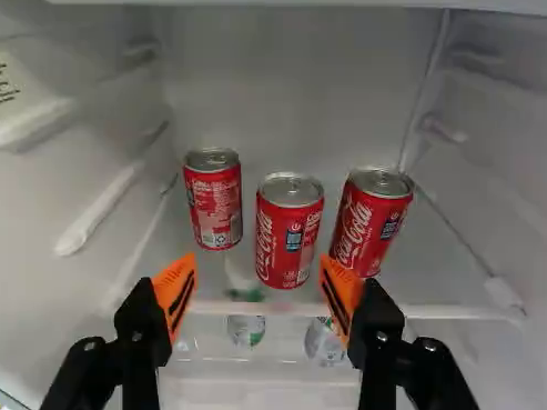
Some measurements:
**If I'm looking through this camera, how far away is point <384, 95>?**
About 0.400 m.

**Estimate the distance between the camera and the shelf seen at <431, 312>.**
About 0.252 m from the camera.

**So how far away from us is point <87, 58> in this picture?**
Point <87, 58> sits about 0.213 m away.

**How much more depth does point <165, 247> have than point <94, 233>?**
Around 0.129 m, I think.

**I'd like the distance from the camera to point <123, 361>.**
Roughly 0.103 m.

